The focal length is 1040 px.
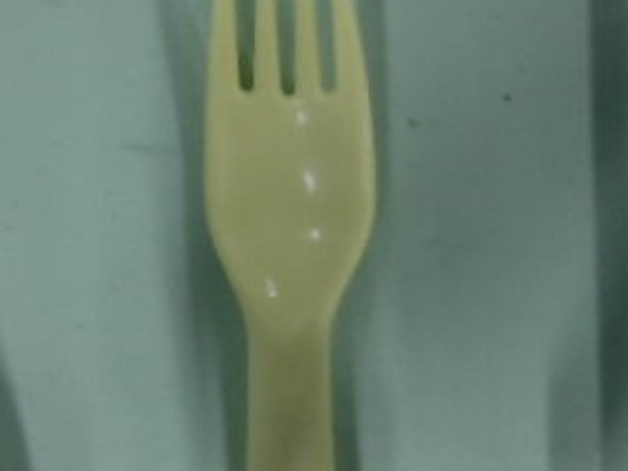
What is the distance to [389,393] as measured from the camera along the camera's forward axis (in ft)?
0.564

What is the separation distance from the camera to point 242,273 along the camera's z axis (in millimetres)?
160

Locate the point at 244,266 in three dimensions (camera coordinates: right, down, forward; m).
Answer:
(-0.011, 0.005, 0.160)

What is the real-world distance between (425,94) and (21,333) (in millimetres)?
74

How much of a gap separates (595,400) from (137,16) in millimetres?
97

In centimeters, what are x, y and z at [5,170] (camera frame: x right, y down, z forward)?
(-4.8, -1.0, 16.0)

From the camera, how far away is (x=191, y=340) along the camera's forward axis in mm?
168

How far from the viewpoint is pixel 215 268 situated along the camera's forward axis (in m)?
0.165

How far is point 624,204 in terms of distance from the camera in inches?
6.51

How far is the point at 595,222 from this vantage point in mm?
167

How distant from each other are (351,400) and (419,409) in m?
0.011

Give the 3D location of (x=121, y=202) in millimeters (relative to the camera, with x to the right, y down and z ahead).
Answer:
(-30, -5, 162)

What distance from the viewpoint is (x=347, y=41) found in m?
0.156

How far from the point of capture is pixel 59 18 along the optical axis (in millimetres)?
155

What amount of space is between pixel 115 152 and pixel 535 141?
6.6 centimetres

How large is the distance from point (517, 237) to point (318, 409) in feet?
0.137

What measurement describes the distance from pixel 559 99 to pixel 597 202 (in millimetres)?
18

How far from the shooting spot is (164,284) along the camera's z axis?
0.165 meters
